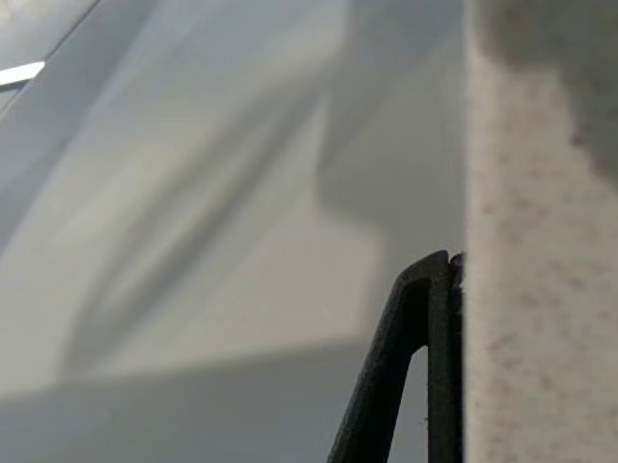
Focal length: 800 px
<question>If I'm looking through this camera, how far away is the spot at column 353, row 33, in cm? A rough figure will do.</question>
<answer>40 cm</answer>
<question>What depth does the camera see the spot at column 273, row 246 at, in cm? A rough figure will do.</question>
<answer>27 cm</answer>
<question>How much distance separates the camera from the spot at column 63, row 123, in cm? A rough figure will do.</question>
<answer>40 cm</answer>
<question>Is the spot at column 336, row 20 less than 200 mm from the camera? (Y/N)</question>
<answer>N</answer>
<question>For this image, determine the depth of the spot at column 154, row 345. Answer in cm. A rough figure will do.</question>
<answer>24 cm</answer>
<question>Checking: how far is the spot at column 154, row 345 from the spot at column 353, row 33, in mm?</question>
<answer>215 mm</answer>
